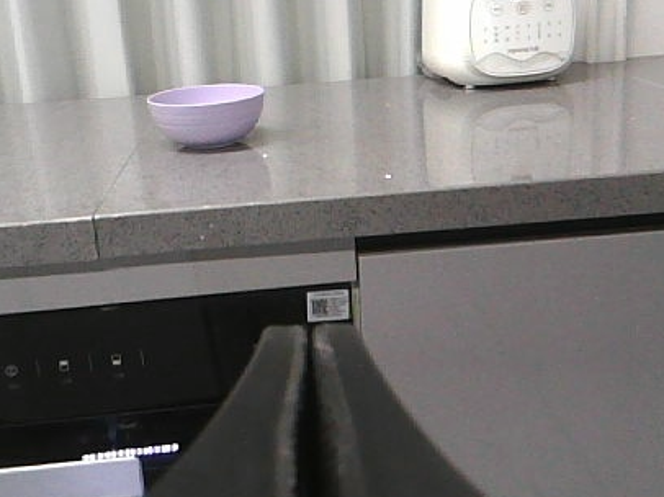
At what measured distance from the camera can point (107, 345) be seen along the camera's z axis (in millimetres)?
749

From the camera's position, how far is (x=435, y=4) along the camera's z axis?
1.14 metres

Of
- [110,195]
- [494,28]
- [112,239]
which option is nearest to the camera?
[112,239]

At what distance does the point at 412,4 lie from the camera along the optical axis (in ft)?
4.18

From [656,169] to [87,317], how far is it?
20.70 inches

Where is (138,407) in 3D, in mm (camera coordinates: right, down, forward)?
(-180, 148, 767)

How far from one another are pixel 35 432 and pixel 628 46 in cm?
106.5

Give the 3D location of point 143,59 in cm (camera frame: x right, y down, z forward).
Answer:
(-30.5, -30.5, 128.7)

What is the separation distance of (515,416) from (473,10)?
1.776ft

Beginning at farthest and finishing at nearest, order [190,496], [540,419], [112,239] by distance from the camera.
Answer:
[540,419], [112,239], [190,496]

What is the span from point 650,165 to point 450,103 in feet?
1.21

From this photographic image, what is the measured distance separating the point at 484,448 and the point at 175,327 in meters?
0.33

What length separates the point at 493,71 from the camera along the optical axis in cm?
110.5

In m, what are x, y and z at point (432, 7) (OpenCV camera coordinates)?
(0.146, -0.348, 1.150)

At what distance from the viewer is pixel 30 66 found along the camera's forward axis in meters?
1.25

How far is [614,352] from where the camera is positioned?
818 millimetres

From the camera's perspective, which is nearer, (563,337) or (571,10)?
(563,337)

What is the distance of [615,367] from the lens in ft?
2.71

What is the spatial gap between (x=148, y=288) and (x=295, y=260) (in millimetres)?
135

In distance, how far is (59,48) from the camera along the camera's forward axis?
1.27 metres

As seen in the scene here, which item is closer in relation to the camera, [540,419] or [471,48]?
[540,419]

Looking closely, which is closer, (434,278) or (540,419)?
(434,278)

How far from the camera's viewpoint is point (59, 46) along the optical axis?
4.179 ft
